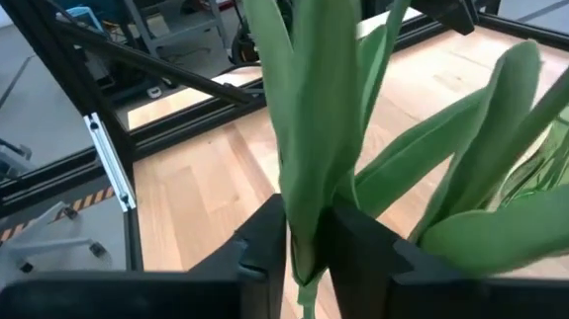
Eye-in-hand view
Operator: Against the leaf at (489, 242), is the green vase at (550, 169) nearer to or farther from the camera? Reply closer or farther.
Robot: Farther
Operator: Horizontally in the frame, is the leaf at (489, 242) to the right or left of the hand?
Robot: Right
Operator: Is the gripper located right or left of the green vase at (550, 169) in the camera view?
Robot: Left
